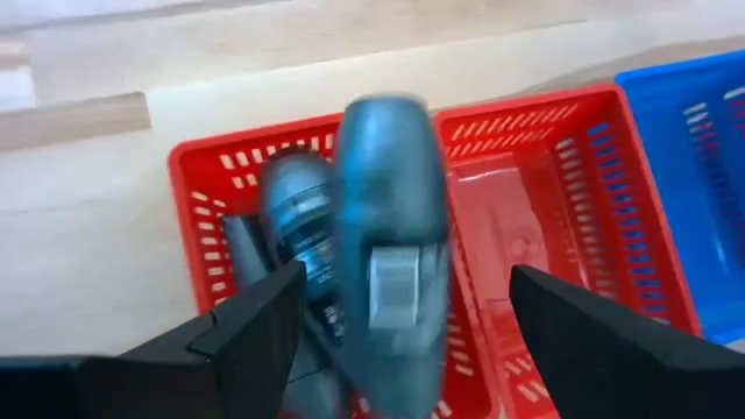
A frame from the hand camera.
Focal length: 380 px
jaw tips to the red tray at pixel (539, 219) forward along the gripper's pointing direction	136 millimetres.
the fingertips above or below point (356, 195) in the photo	Below.
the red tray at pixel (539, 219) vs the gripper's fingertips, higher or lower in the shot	Higher.
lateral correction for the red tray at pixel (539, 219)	Right.
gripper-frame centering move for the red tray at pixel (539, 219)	Right: 98 millimetres, then down: 33 millimetres.
